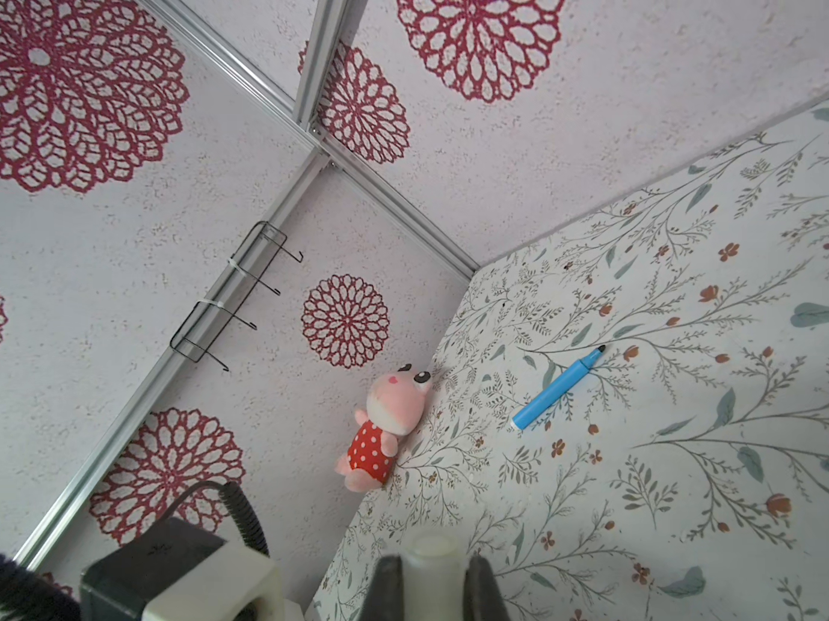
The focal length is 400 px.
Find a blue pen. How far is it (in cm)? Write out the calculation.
Pixel: (581, 367)
Edges: (514, 427), (604, 346)
Size in pixels = sqrt((604 - 514)^2 + (427 - 346)^2) = 121 px
Actual size ≈ 12.0 cm
Depth = focal length * actual size / size in pixels = 400 * 12.0 / 121 = 39.7 cm
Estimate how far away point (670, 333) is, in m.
0.343
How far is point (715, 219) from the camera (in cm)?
36.8
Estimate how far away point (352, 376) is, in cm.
77.6
